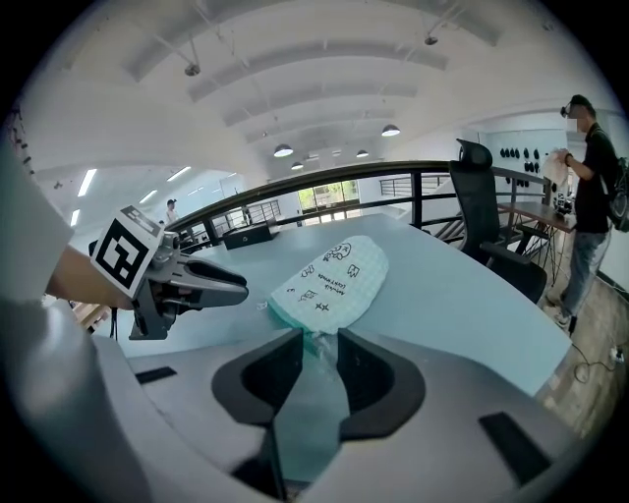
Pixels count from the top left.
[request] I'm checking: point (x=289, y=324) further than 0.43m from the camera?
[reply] no
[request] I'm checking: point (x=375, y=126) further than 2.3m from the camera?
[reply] yes
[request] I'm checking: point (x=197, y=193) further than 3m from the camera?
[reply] yes
